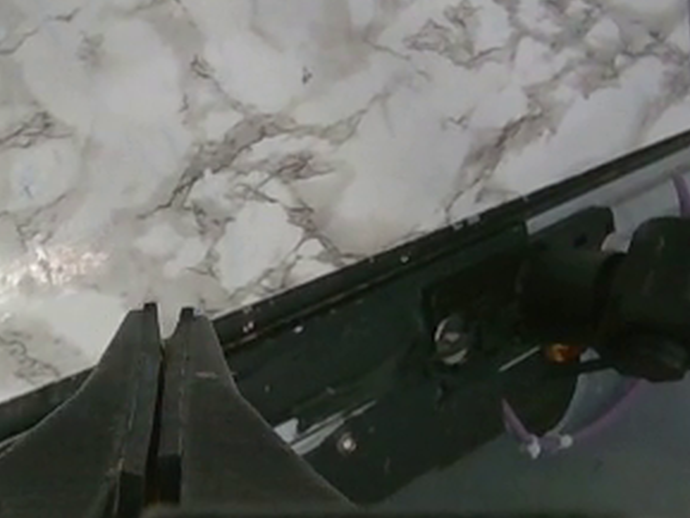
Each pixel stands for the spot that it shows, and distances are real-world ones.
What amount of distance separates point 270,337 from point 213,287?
49 mm

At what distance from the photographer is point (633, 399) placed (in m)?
0.753

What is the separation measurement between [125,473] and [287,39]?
43.0 cm

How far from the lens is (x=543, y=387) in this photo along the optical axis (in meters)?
0.670

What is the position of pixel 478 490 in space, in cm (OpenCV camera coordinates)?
(8.4, 14.9, 62.8)

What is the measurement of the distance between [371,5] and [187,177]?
160 mm

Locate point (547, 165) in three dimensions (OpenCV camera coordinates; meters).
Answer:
(0.136, -0.064, 0.662)

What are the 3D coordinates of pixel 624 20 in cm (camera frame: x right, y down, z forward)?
(20.4, -17.7, 71.7)

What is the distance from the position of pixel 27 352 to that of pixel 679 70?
0.584 m

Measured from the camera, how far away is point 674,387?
79.4 cm

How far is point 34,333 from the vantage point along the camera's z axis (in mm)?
402

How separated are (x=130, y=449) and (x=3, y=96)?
13.05 inches

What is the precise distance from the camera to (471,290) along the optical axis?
0.600 meters

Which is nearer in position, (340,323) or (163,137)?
(163,137)

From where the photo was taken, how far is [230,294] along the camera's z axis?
477 millimetres

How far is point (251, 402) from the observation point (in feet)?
1.622

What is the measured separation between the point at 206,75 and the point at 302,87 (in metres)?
0.063

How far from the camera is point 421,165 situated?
0.572 metres

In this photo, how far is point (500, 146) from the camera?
62.2cm
